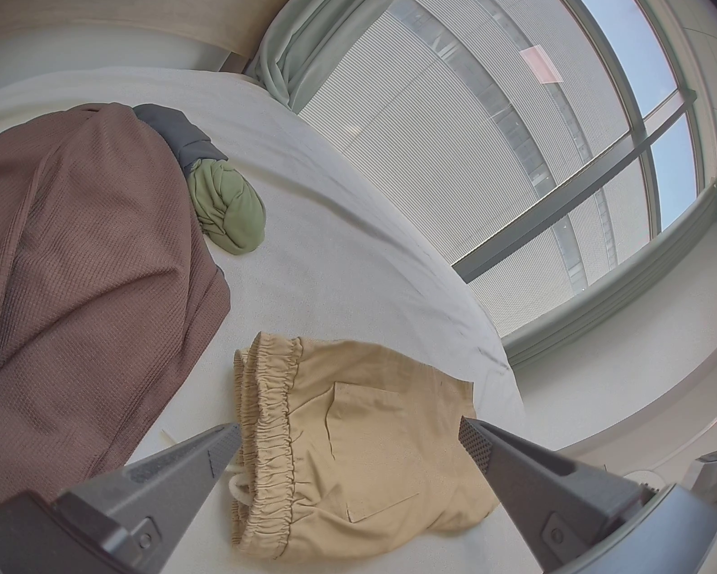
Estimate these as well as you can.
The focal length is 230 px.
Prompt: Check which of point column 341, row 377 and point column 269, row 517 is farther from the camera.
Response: point column 341, row 377

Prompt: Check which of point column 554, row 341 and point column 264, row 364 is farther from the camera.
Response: point column 554, row 341

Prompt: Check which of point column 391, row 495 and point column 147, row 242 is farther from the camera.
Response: point column 391, row 495

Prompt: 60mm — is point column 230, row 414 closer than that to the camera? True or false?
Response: false

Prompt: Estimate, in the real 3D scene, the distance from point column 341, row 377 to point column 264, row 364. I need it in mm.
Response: 85

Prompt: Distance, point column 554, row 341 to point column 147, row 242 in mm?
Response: 2260

